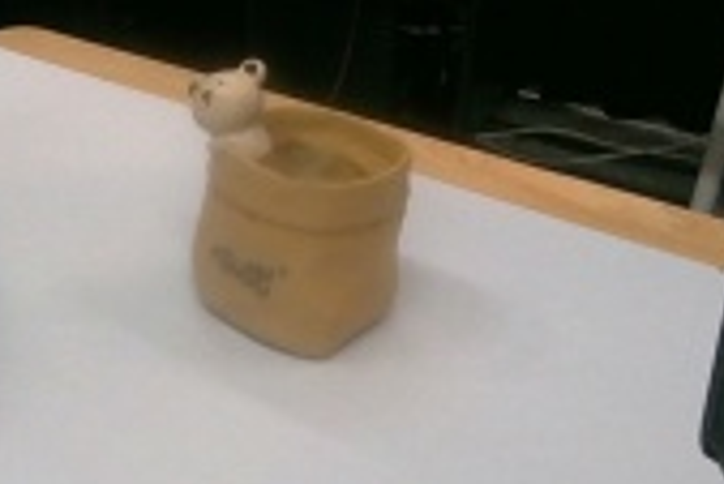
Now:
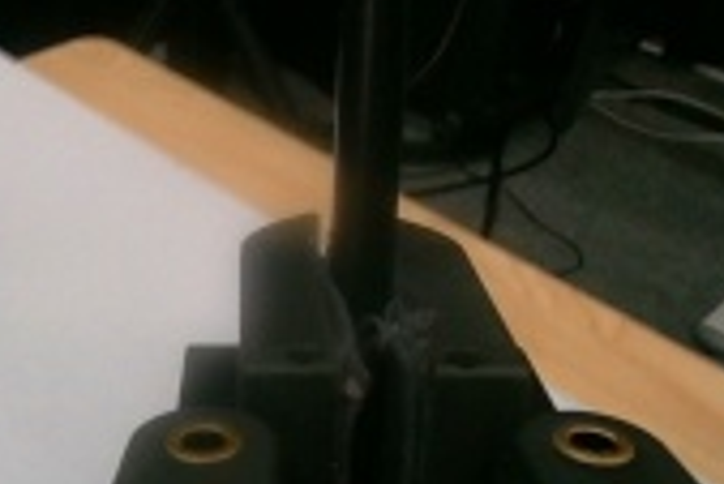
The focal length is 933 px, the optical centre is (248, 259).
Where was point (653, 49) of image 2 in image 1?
[530, 95]
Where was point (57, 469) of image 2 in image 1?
[30, 242]
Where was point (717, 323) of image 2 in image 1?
hidden
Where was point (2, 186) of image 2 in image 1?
out of view
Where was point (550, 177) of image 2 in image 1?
hidden
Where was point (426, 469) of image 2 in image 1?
on the gripper
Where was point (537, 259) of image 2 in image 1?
hidden
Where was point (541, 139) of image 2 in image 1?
hidden
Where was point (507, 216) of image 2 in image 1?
hidden
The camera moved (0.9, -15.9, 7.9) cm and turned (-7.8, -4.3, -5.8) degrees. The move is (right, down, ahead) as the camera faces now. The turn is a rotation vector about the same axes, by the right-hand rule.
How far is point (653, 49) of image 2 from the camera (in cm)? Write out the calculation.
In image 1: (530, 95)
Lens distortion: small
Without the rotation = (530, 95) rotated by (7.8, 4.3, 5.8) degrees = (642, -11)
Parallax in y = -11 − 49 = -60 px
Pixels from centre = -11 − 259 = -270 px
Depth = (focal length × move down − pixels from centre × move ahead) ÷ parallax = (933 × (-15.9) − (-270) × 7.9) ÷ (-60) = (-14834.7 − (-2133)) ÷ (-60) = -12701.7 ÷ (-60) = 211.7 cm
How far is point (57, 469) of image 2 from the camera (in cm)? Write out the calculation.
In image 1: (30, 242)
Lens distortion: small
Without the rotation = (30, 242) rotated by (7.8, 4.3, 5.8) degrees = (110, 97)
Parallax in y = 97 − 469 = -372 px
Pixels from centre = 97 − 259 = -162 px
Depth = (focal length × move down − pixels from centre × move ahead) ÷ parallax = (933 × (-15.9) − (-162) × 7.9) ÷ (-372) = (-14834.7 − (-1279.8)) ÷ (-372) = -13554.9 ÷ (-372) = 36.4 cm
